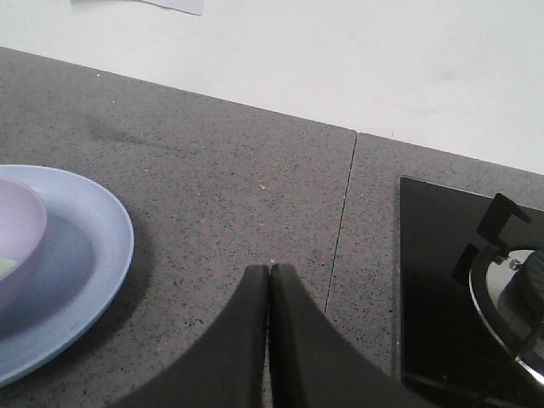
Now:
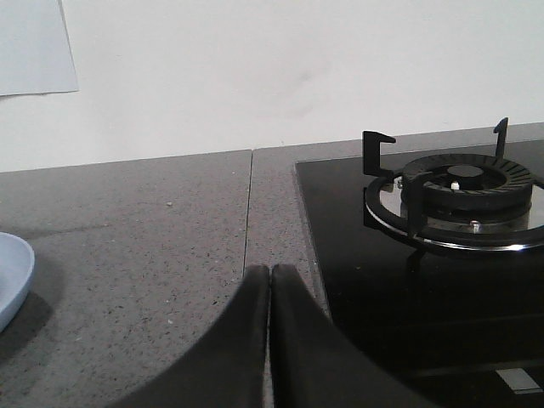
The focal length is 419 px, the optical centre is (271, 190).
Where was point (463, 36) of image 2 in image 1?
out of view
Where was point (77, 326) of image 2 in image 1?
[159, 334]
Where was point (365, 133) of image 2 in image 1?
[498, 195]
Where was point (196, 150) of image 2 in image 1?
[300, 113]
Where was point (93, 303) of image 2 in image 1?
[176, 306]
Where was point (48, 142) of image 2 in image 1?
[156, 57]
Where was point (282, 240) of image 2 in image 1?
[368, 292]
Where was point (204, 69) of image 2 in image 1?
[339, 33]
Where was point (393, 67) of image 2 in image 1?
out of view
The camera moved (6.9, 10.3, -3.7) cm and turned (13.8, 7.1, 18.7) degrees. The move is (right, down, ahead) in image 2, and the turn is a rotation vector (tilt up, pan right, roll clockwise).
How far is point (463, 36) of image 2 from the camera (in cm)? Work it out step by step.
Match in image 1: out of view, so can't triangulate
Depth ≈ 60.3 cm
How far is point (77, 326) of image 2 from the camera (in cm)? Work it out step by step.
Match in image 1: (159, 334)
Lens distortion: small
With the camera's turn undone = (159, 334) rotated by (-13.8, -7.1, -18.7) degrees = (163, 511)
Shift in y = 511 - 326 = 185 px
Pixels from centre = 511 - 190 = 321 px
Depth = (focal length · move down - pixels from centre · move ahead) / shift = (419 · 10.3 - 321 · (-3.7)) / 185 = (4315.7 - (-1187.7)) / 185 = 5503.4 / 185 = 29.7 cm
